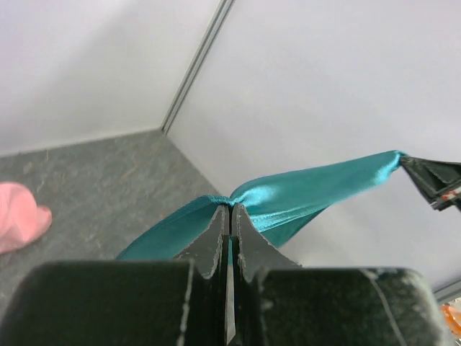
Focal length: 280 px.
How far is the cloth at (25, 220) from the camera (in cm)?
59.9
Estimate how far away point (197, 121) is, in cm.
106.2
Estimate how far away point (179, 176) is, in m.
0.981
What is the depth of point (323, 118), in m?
0.816
